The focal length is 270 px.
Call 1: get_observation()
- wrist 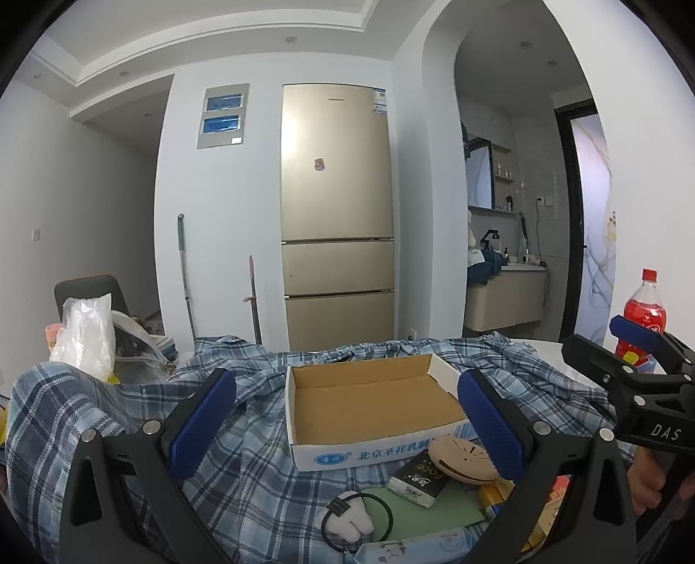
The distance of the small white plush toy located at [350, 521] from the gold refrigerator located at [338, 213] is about 1150 millimeters.
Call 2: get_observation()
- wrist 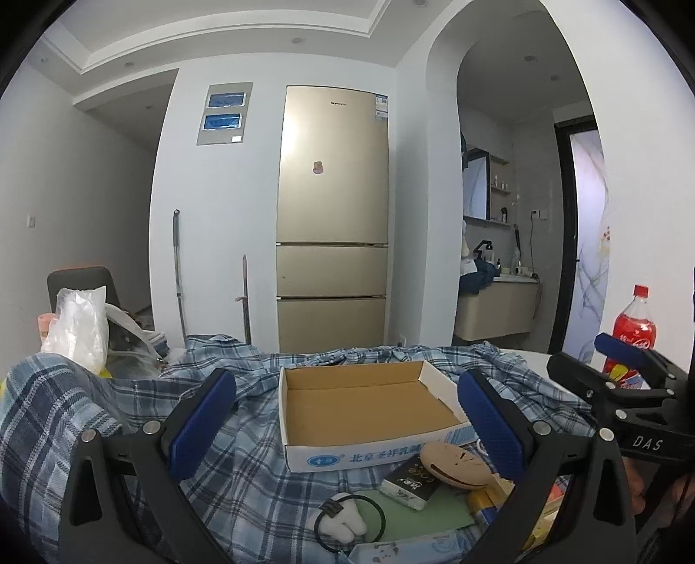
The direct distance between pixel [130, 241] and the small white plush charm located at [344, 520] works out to 3675 millimeters.
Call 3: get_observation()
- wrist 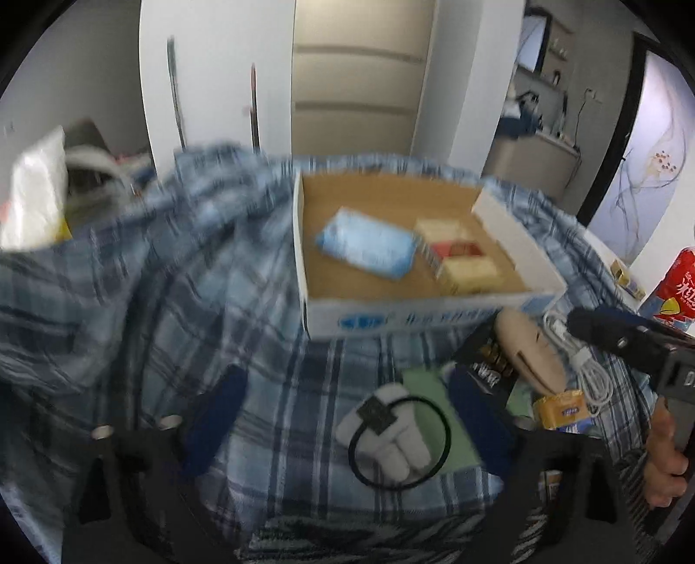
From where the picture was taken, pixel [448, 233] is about 243 millimeters away.
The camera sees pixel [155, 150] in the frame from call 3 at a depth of 1170 millimeters.
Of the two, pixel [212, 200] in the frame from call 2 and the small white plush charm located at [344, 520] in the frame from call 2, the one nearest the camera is the small white plush charm located at [344, 520] in the frame from call 2.
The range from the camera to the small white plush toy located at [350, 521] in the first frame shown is 149 millimeters.
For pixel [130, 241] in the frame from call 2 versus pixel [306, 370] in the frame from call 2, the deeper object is pixel [130, 241] in the frame from call 2.
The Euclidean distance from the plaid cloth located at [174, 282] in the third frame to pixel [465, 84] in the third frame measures 1368 millimeters.
